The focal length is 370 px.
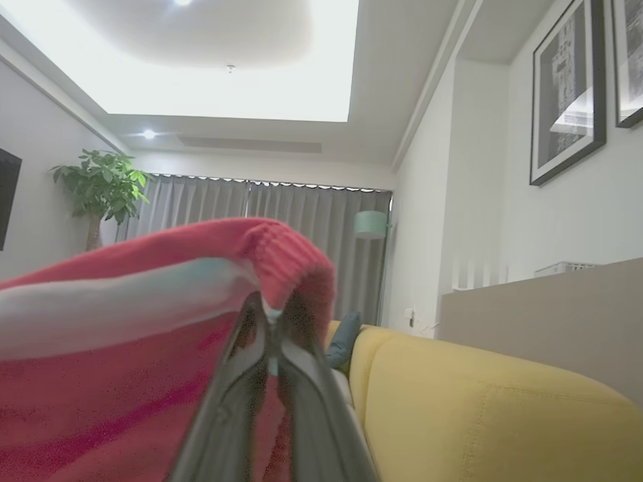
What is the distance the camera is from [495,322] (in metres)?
1.23

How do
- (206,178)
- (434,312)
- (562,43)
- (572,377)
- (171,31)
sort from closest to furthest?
1. (572,377)
2. (562,43)
3. (434,312)
4. (171,31)
5. (206,178)

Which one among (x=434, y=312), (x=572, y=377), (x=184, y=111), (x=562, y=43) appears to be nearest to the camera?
(x=572, y=377)

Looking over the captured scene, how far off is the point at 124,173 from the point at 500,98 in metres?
3.03

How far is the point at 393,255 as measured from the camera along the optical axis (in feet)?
11.84

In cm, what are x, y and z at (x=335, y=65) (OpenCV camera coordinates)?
(8.7, -120.7, 270.9)

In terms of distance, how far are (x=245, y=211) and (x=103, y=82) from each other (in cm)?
178.5

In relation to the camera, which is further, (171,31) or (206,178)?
(206,178)

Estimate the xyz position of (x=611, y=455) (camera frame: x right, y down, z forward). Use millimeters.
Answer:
(397, 293, 528)

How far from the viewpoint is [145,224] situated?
409.2cm

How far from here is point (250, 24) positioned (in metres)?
2.39

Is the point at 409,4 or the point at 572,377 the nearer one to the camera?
the point at 572,377

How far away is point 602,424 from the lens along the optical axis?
545mm

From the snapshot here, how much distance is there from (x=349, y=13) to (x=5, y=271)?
301.6 cm

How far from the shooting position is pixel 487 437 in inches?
21.69

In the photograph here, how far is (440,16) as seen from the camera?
7.252 feet

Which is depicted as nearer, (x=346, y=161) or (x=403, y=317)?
(x=403, y=317)

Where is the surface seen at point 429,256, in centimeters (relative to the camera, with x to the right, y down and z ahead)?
(60.4, 9.3, 222.0)

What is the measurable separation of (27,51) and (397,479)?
11.743 feet

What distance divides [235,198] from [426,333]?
281.2 centimetres

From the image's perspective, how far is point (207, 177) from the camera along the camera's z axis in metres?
4.23

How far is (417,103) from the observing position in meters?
3.04

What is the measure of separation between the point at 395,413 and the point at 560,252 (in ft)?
2.96
